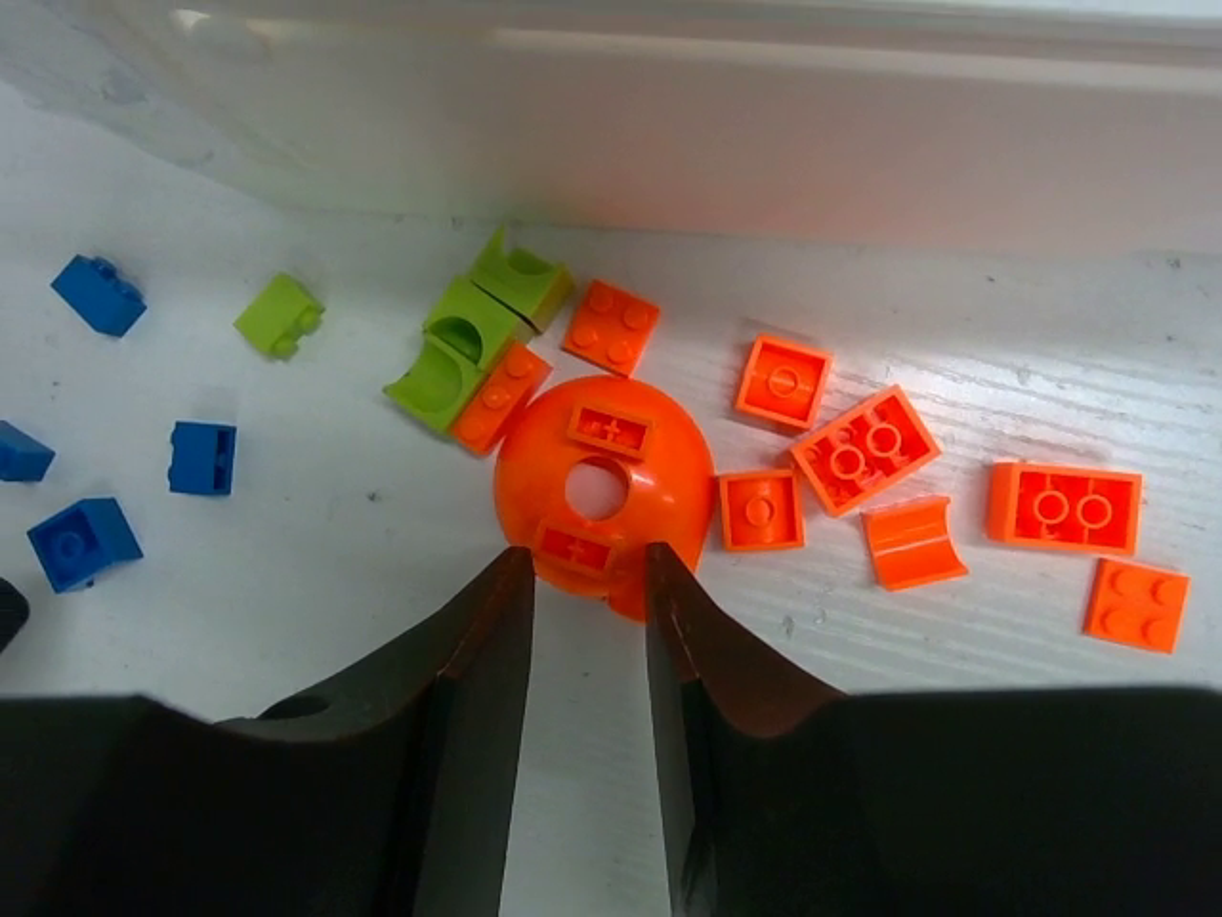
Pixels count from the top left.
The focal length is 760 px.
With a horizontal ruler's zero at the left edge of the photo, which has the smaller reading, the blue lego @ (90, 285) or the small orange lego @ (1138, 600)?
the blue lego
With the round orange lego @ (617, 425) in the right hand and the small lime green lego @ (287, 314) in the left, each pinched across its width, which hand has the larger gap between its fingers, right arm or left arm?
right arm
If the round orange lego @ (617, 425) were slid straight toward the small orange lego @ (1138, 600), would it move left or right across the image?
right
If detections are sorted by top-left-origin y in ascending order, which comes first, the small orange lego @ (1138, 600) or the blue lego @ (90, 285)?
the blue lego
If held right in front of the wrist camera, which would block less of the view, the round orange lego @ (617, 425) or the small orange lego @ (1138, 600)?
the small orange lego
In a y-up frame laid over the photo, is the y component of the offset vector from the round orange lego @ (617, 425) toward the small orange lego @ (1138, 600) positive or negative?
negative
